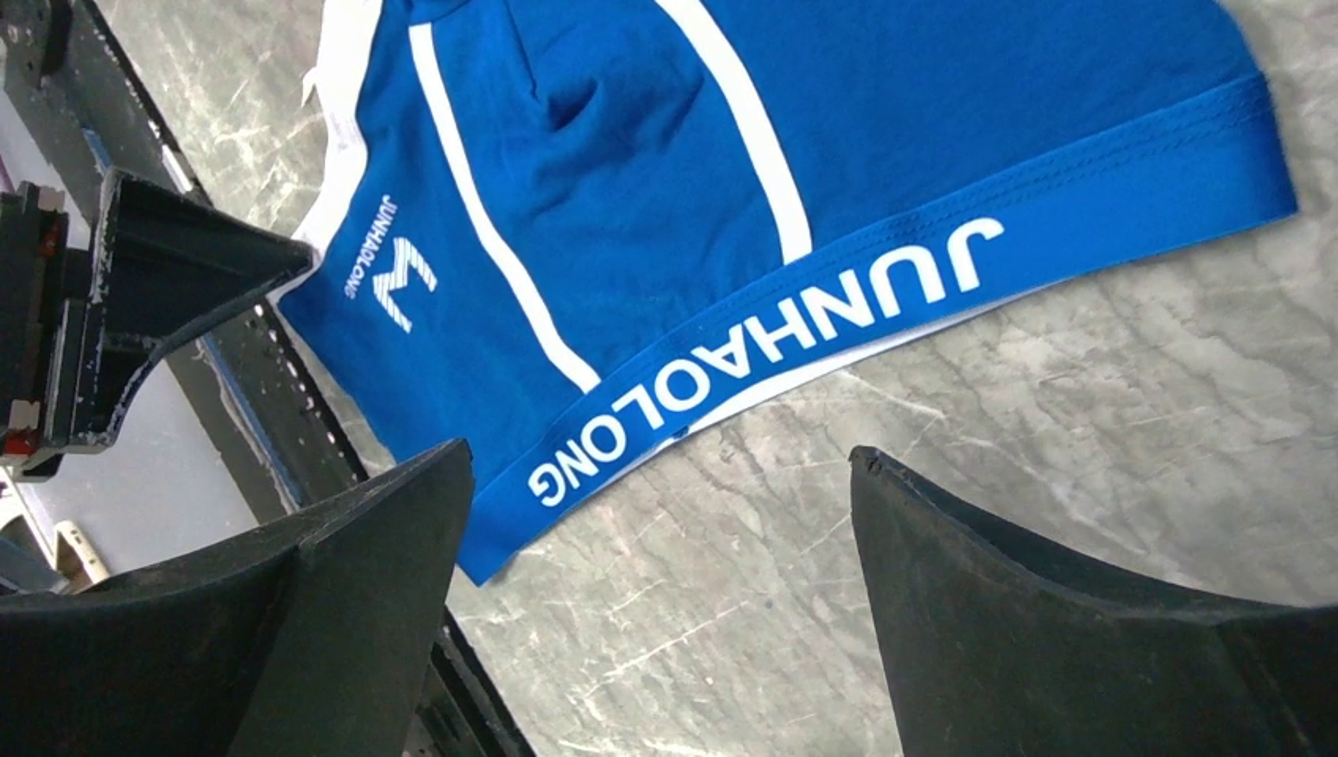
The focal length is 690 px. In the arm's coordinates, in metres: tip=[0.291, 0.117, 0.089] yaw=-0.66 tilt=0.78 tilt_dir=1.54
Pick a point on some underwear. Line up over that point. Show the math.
Underwear: pixel (671, 197)
Spot straight below the gripper: (793, 377)
Offset right in the picture ≈ -0.039 m
Offset up in the picture ≈ 0.054 m
Picture right, in the arm's axes = (cos(yaw), sin(yaw)) = (cos(-0.66), sin(-0.66)) = (0.790, -0.613)
Picture up, in the arm's axes = (-sin(yaw), cos(yaw)) = (0.613, 0.790)
Move = offset right * picture right + offset up * picture up = -0.039 * (0.790, -0.613) + 0.054 * (0.613, 0.790) = (0.002, 0.067) m
New position = tip + move = (0.291, 0.117) + (0.002, 0.067) = (0.293, 0.184) m
Length of the move = sqrt(0.002^2 + 0.067^2) = 0.067 m
Lined up before moving (within 0.02 m)? 0.067 >= 0.02, so no
